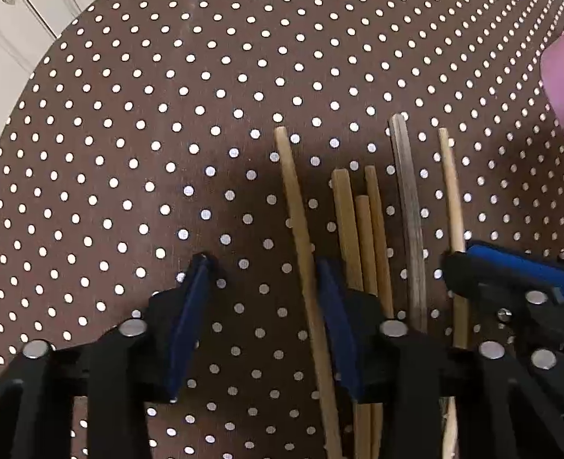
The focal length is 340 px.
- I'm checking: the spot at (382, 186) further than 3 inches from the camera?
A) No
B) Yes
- B
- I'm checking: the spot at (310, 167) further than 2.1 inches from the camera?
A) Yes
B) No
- A
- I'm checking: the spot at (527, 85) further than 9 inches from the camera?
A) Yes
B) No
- B
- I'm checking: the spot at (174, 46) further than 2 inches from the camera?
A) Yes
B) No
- A
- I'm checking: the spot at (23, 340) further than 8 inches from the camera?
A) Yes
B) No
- B
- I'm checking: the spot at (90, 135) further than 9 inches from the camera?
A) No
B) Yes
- A
